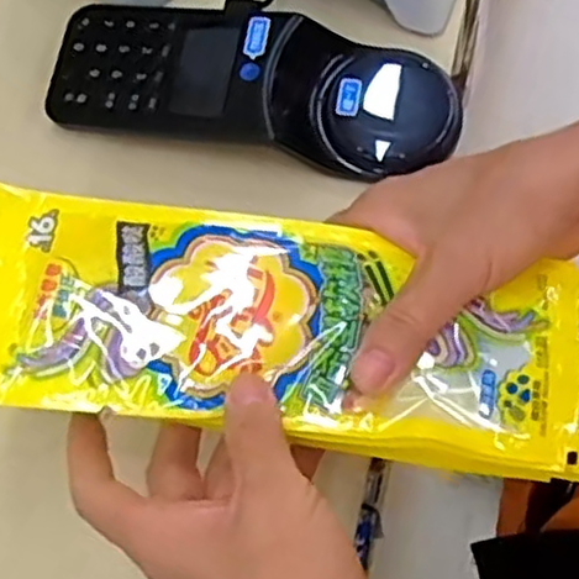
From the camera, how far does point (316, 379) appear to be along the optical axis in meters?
0.328

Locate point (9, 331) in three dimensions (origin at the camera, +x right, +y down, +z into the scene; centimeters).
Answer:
(-10.6, 1.6, 32.9)

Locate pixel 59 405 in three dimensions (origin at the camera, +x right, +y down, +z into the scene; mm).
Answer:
(-86, 44, 322)

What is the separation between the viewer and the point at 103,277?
13.08 inches

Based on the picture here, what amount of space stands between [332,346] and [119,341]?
0.270 feet

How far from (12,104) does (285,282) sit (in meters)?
0.237

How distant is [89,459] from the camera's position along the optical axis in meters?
0.326

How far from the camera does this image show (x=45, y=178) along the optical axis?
18.54 inches

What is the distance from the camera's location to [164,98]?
1.483 feet

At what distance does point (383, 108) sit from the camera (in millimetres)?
457

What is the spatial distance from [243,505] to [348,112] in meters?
0.240

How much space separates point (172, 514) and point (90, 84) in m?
0.265

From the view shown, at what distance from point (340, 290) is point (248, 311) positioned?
37 mm

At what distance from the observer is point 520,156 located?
0.319 metres

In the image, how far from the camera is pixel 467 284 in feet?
1.036

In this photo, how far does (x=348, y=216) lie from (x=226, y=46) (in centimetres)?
15.0

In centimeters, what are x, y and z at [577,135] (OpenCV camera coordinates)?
(11.0, -5.9, 32.0)

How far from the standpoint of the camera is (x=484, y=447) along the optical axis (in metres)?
0.318
